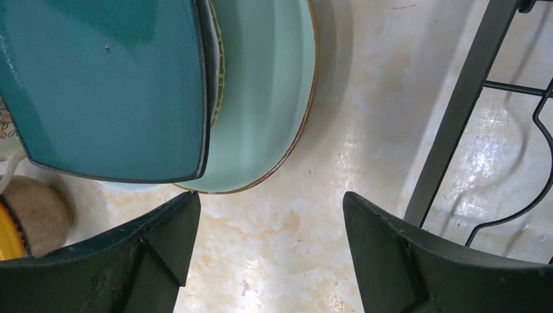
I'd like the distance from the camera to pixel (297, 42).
17.0cm

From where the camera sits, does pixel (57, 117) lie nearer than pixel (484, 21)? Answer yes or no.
no

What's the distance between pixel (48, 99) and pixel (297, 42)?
17.7cm

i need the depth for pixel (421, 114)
16.9cm

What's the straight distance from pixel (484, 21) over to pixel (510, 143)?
6.7cm

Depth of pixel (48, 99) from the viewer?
19.6cm

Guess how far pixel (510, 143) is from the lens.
15.4cm

